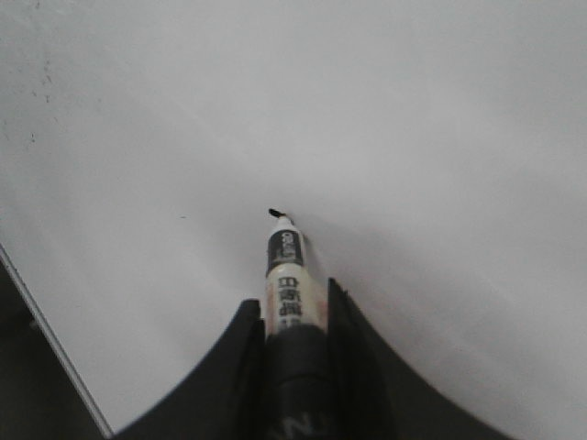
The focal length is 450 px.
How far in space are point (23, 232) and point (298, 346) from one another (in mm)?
410

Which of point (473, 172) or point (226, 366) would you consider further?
point (473, 172)

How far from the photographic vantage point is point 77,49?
0.891ft

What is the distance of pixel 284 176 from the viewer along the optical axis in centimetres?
19.8

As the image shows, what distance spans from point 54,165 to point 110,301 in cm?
10.9

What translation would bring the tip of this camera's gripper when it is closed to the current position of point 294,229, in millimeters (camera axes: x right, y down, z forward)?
(-1, -24, 61)

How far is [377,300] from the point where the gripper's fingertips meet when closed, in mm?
80

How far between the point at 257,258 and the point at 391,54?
11.6 cm

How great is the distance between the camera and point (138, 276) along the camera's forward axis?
1.003 ft

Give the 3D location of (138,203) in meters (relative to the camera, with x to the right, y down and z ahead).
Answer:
(-0.094, -0.003, 0.279)

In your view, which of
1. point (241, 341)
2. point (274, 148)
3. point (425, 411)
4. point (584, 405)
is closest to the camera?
point (425, 411)

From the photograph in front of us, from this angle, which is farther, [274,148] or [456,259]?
[274,148]

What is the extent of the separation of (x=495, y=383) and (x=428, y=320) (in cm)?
3.0

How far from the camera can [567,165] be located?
0.14 meters

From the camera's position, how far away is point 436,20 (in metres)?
0.14

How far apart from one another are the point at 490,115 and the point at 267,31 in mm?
92

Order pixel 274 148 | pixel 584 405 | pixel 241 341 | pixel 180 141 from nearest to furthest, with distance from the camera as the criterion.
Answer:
1. pixel 241 341
2. pixel 584 405
3. pixel 274 148
4. pixel 180 141

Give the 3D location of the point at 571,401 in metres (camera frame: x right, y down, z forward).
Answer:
(0.091, 0.063, 0.147)

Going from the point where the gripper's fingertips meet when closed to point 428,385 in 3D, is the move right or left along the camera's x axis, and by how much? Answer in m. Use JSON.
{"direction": "right", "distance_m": 0.020}

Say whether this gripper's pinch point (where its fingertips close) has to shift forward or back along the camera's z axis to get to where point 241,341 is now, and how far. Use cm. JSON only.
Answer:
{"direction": "back", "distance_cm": 2.7}

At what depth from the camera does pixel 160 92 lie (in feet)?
0.77

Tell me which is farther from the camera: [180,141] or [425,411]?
[180,141]

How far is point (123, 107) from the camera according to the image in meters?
0.26

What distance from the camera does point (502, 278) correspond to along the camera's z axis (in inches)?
5.99

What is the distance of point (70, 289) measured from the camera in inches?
15.33

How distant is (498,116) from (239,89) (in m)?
0.11

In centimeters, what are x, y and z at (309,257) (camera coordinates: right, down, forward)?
(0.9, 2.2, 20.6)
